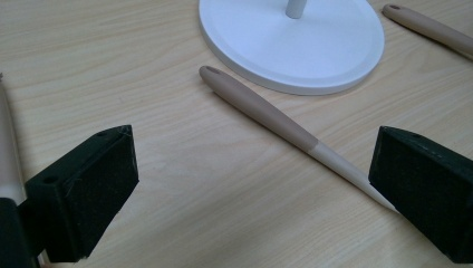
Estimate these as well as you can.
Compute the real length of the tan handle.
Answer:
That's around 11.5 cm.
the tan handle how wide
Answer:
1.8 cm
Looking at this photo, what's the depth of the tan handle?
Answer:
I'd estimate 19.9 cm.
